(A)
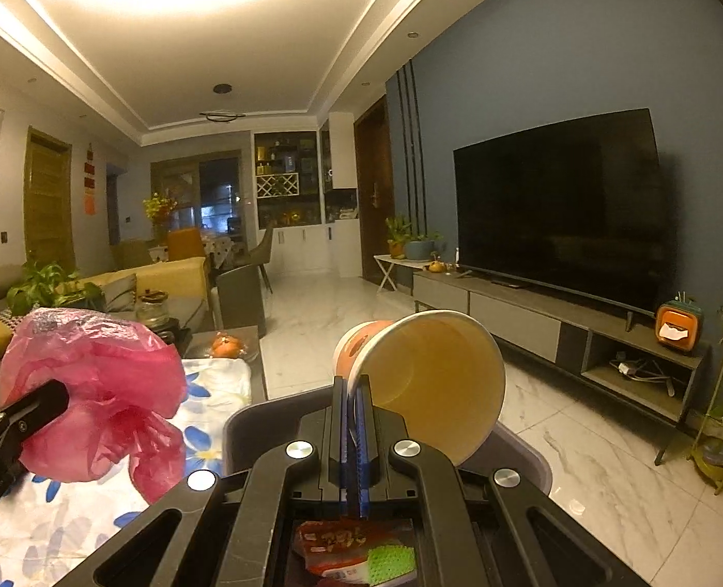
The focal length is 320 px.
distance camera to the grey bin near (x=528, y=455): 0.19 m
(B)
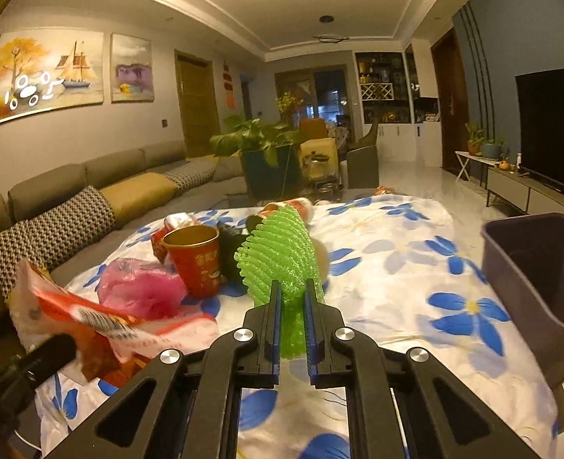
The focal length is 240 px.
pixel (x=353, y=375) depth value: 0.06 m
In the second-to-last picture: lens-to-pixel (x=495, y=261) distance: 1.85 m
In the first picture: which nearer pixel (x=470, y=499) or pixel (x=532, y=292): pixel (x=470, y=499)
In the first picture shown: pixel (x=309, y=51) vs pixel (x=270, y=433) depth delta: 2.26 m
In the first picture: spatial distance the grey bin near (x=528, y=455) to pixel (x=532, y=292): 1.59 m
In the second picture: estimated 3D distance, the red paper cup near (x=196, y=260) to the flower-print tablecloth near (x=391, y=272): 0.23 m
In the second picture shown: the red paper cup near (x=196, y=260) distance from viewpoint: 0.27 m
